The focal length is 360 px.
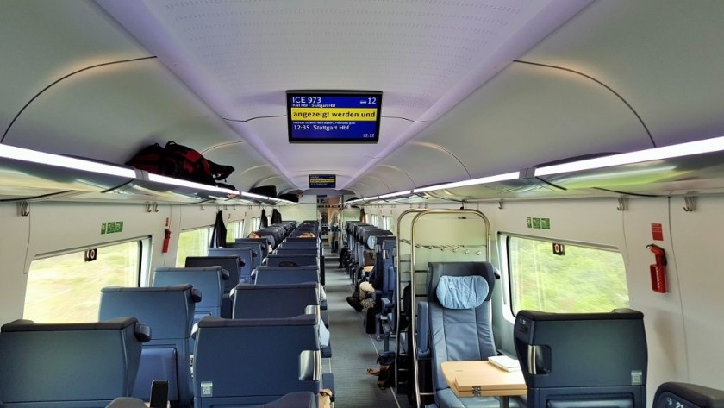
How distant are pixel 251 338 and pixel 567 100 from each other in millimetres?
2826

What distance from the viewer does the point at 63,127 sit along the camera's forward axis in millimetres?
2625

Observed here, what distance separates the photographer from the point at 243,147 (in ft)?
17.9

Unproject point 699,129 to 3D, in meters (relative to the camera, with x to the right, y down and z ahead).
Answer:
(2.02, -0.44, 2.12)

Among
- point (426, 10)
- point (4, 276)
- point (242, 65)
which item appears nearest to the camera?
point (426, 10)

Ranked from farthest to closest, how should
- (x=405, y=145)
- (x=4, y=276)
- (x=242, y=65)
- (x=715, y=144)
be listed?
(x=405, y=145) > (x=4, y=276) > (x=242, y=65) > (x=715, y=144)

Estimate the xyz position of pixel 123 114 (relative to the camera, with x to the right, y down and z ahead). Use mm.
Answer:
(-1949, -733, 2910)

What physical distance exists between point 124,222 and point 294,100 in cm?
383

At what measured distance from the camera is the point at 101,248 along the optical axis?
5148 millimetres

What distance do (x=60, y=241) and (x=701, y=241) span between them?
599 centimetres

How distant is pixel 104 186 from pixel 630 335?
14.3 ft

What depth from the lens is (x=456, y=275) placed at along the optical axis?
181 inches

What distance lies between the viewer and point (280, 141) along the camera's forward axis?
17.5 feet

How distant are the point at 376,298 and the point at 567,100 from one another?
645 centimetres

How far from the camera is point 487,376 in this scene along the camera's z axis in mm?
3742

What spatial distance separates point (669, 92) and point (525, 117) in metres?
1.19

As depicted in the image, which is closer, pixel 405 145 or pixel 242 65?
pixel 242 65

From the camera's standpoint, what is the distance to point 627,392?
2.90m

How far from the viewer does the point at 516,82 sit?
2576 millimetres

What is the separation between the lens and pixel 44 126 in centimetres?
248

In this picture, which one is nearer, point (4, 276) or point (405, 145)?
point (4, 276)

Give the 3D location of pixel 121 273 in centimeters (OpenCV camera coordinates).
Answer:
(-393, 113, 582)

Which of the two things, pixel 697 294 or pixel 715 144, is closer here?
pixel 715 144
